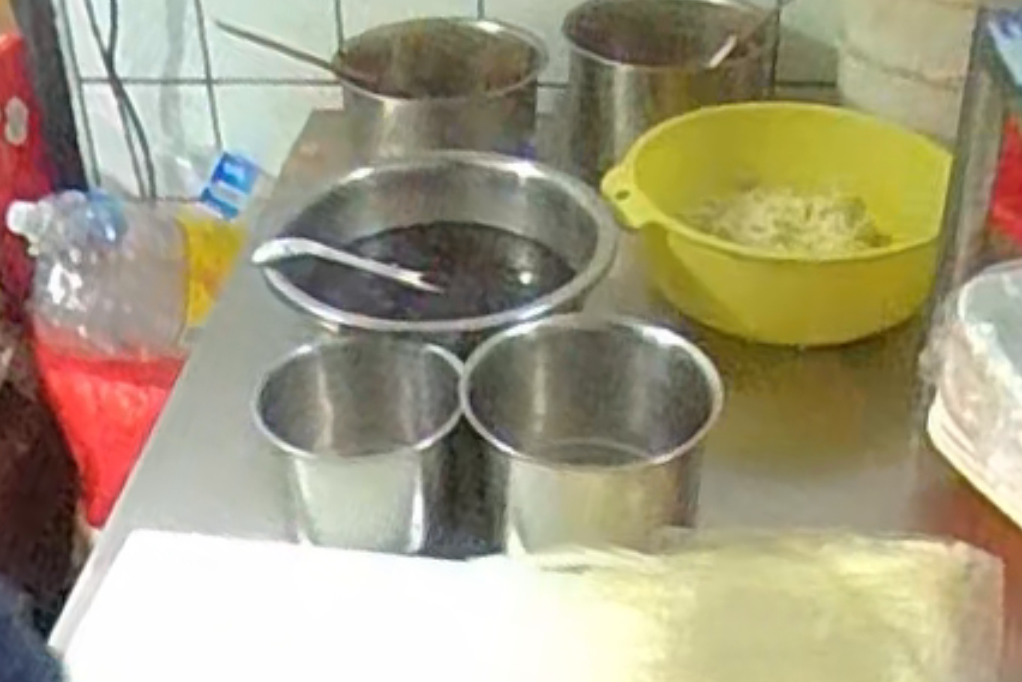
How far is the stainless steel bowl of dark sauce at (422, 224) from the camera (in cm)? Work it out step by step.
Edges: (285, 217), (607, 274)
Actual size ≈ 24.8 cm
Apparent size = √((607 − 285)² + (274 − 217)²) = 327 px
Focal length ≈ 1350 px
Distance = focal length × actual size ÷ apparent size = 1350 × 24.8 ÷ 327 = 102.4 cm
